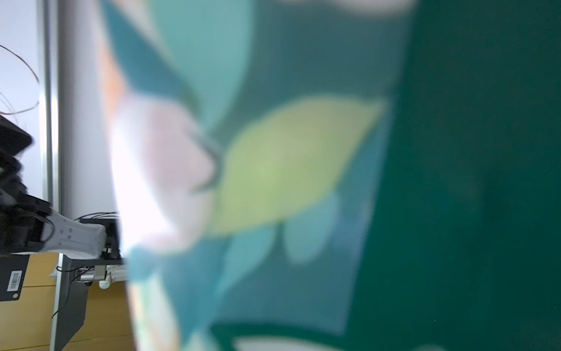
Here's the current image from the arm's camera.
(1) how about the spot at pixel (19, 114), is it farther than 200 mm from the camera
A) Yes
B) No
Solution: A) Yes
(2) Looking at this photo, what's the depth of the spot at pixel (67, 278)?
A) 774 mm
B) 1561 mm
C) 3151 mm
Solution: A) 774 mm
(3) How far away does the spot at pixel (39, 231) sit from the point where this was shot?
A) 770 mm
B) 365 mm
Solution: B) 365 mm
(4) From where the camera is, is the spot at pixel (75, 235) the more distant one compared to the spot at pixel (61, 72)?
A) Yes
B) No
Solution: B) No
